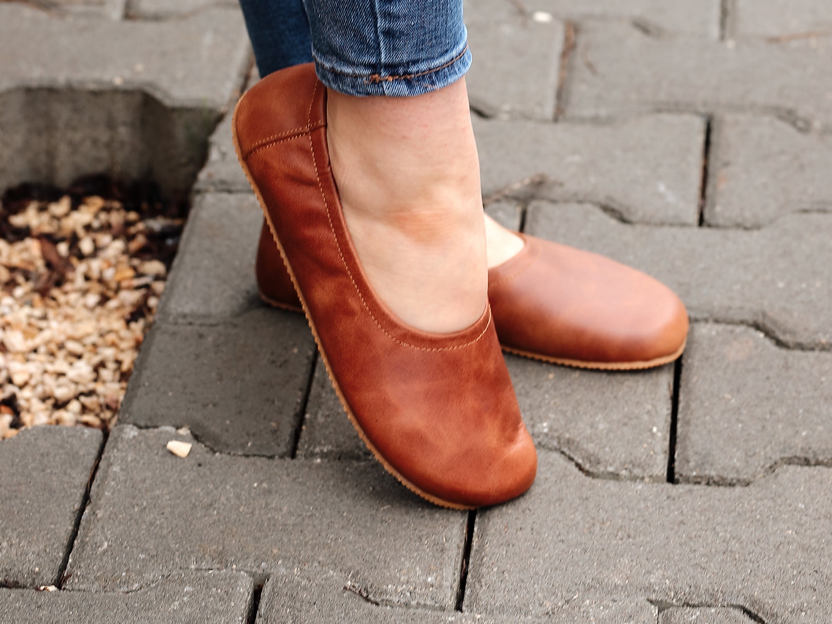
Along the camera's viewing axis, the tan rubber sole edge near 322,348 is 974 millimeters out.
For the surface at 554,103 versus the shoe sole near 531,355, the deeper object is the surface at 554,103.
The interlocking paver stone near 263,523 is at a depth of 972 millimeters.
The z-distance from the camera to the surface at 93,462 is 1006 millimeters.
